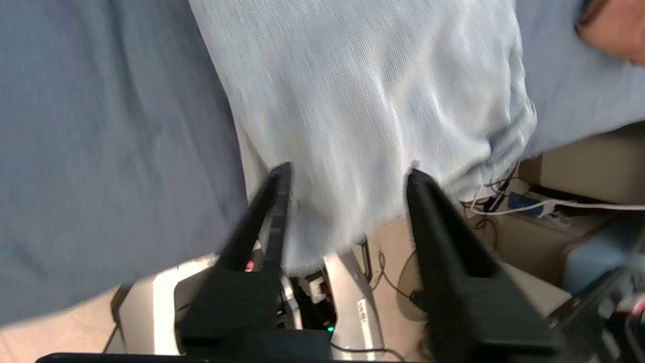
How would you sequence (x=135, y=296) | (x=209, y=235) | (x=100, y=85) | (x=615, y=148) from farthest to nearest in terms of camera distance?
(x=615, y=148) → (x=135, y=296) → (x=209, y=235) → (x=100, y=85)

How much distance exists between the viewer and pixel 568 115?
448 mm

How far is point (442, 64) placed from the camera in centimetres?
23.4

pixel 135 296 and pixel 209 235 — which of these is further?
pixel 135 296

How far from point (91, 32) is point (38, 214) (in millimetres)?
103

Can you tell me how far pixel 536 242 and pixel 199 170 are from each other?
134.2 cm

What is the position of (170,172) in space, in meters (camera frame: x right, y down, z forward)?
(-0.096, -0.009, 0.204)

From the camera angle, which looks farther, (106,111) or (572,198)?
(572,198)

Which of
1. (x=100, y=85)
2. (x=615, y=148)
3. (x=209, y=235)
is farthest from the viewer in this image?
(x=615, y=148)

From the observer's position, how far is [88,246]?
0.682 ft

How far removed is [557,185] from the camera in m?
1.134

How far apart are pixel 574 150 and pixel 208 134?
1.230 metres

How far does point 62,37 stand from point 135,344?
538 millimetres

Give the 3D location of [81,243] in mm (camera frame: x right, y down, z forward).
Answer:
(-152, 36, 204)

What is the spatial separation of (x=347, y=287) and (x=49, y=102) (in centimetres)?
67.6

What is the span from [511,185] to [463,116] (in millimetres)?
1174

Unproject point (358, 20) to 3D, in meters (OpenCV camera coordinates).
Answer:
(0.021, -0.097, 0.191)

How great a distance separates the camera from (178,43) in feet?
0.611

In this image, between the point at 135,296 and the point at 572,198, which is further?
the point at 572,198

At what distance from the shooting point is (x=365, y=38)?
193 mm

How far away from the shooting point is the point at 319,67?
18.7cm

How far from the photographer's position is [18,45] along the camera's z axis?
152 mm

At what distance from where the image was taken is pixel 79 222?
192 millimetres
